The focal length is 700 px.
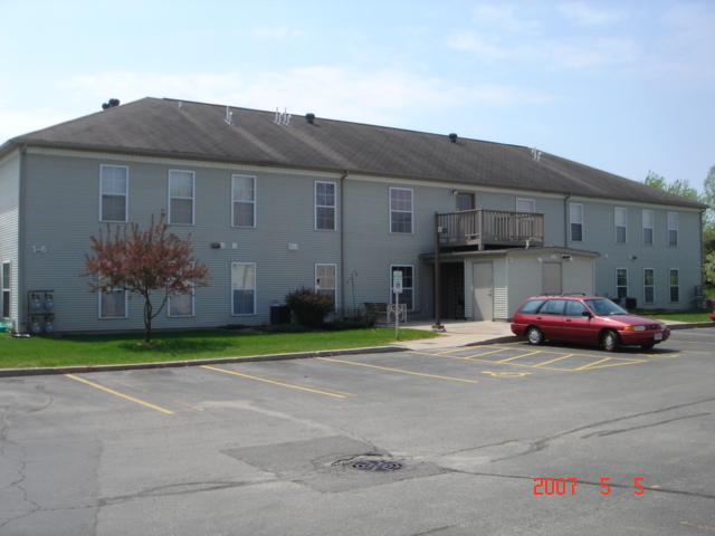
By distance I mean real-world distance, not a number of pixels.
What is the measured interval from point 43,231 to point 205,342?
21.9 feet

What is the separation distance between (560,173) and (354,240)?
1391cm

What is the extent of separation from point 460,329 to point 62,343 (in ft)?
41.8

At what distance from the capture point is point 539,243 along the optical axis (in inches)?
1131

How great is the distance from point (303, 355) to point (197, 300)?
25.6 ft

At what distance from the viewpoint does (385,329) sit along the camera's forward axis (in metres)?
24.1

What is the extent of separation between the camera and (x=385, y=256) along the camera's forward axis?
28.2m

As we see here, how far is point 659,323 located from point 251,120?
18.1 m

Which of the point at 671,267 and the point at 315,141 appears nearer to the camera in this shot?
the point at 315,141

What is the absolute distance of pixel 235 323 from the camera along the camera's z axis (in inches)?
970

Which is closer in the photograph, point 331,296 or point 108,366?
point 108,366

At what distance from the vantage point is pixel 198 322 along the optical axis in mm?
23906

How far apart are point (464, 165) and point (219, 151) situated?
40.3ft

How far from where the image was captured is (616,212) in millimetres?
35344

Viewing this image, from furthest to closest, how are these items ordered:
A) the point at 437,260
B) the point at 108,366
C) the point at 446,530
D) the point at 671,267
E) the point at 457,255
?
the point at 671,267 → the point at 457,255 → the point at 437,260 → the point at 108,366 → the point at 446,530

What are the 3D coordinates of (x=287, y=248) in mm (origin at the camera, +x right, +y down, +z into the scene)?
(-2595, -727, 25859)

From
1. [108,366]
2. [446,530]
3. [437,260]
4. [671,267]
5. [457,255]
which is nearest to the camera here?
[446,530]

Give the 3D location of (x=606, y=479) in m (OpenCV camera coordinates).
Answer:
(2.37, 2.02, 6.62)

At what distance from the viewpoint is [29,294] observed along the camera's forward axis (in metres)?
21.1

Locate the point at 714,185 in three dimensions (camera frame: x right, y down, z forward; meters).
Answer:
(35.81, -8.24, 69.81)

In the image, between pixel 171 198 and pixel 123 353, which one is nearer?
pixel 123 353

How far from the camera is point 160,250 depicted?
18172mm

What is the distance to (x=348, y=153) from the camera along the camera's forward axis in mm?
28656
